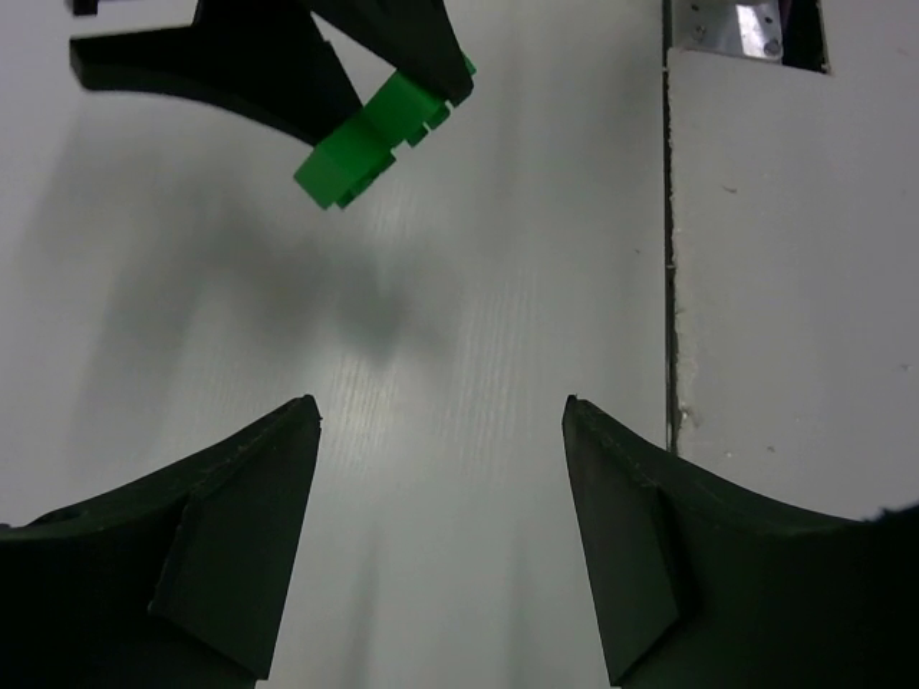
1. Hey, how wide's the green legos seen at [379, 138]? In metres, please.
It's about 0.02 m across.
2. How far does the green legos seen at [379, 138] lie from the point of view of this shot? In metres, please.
That's 0.22 m.
